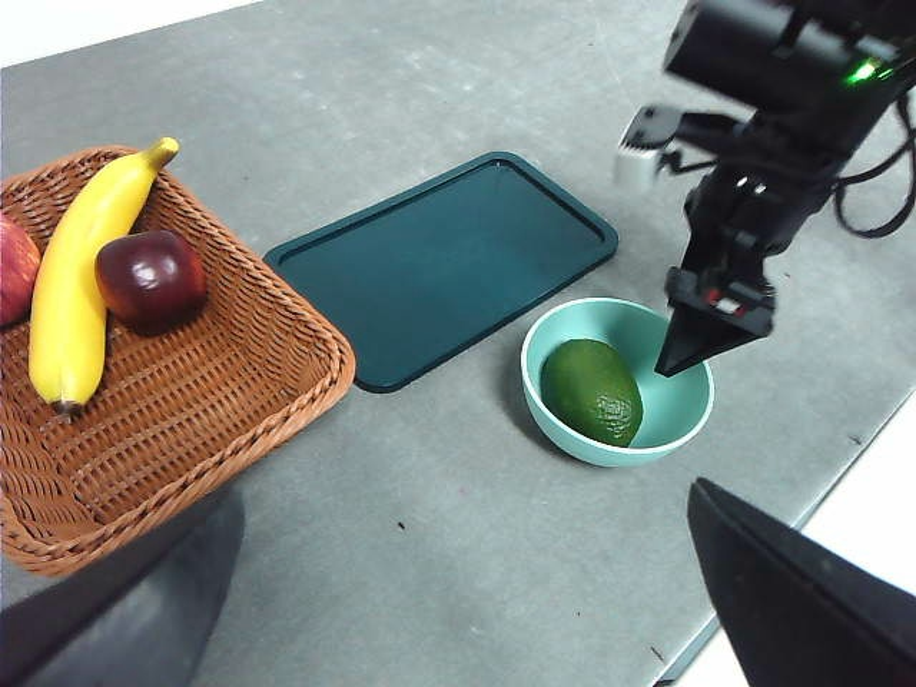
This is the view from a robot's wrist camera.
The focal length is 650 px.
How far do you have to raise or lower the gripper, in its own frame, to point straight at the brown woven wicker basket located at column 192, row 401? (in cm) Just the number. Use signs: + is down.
+11.1
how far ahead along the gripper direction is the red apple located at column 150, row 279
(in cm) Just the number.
29.2
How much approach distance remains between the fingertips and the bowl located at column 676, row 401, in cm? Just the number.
28.1
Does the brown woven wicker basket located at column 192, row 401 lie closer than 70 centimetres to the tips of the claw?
yep
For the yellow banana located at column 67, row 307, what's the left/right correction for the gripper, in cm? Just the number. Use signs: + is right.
-25.0
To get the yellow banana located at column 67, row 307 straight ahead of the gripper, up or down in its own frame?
down
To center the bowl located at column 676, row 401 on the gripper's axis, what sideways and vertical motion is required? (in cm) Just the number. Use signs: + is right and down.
+13.5, +11.3
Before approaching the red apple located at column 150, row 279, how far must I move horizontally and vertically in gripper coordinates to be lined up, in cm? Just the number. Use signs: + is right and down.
-20.0, +3.5
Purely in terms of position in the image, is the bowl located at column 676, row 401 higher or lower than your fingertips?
higher
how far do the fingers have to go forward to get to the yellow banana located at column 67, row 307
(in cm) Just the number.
28.4
